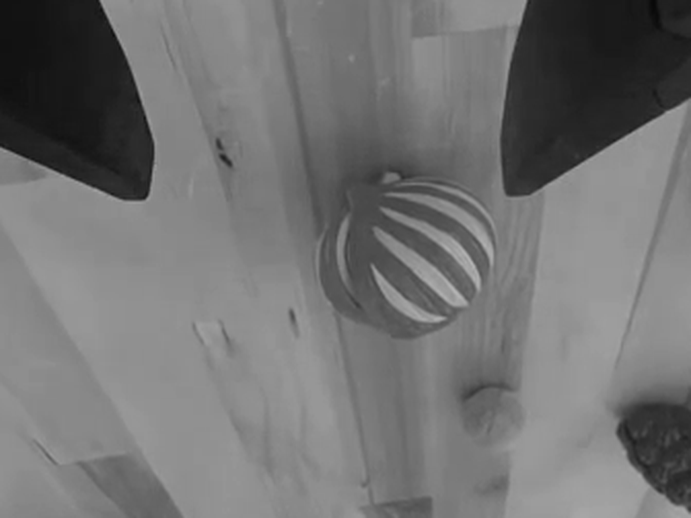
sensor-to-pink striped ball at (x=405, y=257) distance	0.18 m
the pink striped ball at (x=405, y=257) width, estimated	0.05 m
